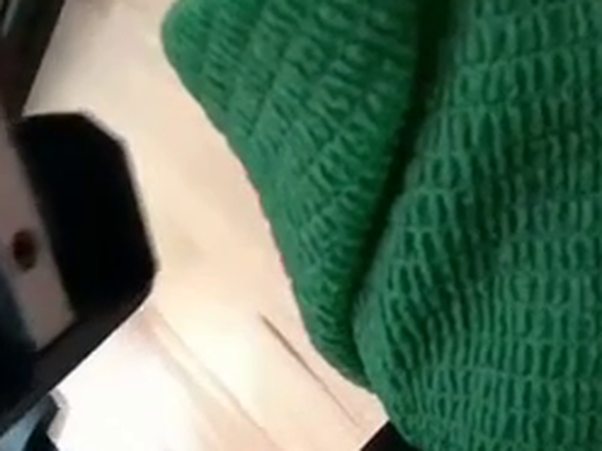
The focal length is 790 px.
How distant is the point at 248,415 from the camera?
12.76 inches

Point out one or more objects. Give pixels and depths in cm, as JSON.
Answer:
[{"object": "green bandage", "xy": [532, 231], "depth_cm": 6.4}]

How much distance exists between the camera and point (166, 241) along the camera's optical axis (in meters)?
0.362

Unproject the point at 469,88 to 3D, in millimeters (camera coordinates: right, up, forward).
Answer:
(14, 11, 64)

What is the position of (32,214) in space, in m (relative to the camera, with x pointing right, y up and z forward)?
(-0.041, 0.001, 0.136)

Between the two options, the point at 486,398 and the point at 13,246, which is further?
the point at 13,246

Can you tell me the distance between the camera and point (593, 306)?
0.205 feet

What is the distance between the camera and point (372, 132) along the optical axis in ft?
0.232

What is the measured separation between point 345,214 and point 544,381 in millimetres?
24

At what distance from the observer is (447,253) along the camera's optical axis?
0.221 ft

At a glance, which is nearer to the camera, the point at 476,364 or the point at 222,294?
the point at 476,364

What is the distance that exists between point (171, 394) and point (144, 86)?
0.447 ft

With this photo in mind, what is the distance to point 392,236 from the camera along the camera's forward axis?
7.2 cm

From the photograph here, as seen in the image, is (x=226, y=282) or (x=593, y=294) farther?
(x=226, y=282)

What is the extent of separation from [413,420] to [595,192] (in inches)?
1.08

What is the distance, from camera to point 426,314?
2.76 inches

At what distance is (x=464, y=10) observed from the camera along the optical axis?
0.211 ft
